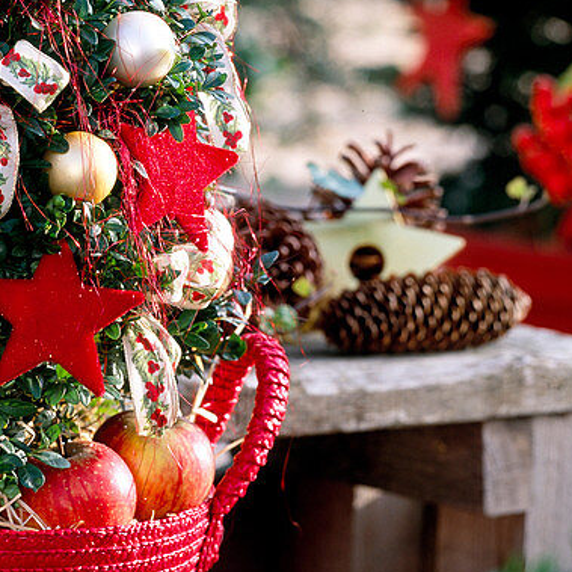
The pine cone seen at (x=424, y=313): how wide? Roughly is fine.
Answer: 5cm
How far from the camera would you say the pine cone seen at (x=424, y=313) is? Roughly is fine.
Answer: 165cm
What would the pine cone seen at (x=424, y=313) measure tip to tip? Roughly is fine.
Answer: 14cm
